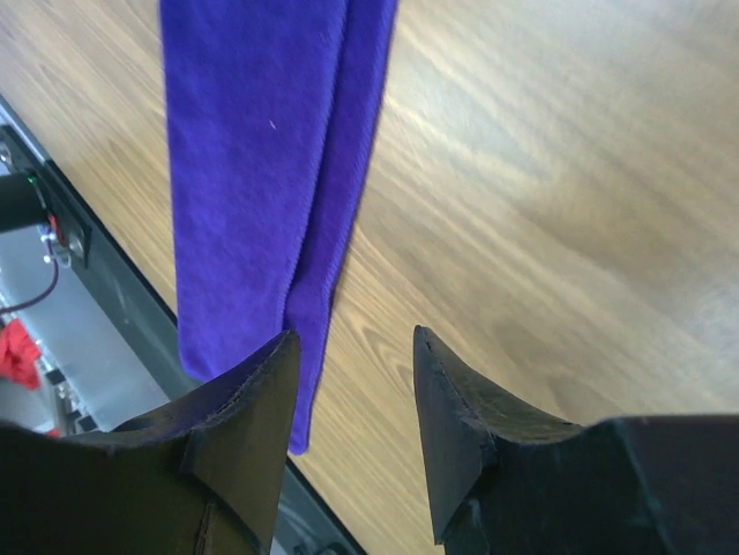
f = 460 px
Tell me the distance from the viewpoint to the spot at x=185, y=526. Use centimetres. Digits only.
6.4
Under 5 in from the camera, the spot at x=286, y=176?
no
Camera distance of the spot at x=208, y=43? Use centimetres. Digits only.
25.2
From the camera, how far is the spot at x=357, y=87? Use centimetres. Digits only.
20.5
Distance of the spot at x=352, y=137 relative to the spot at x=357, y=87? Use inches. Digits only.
0.9
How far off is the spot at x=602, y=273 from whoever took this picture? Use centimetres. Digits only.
17.1
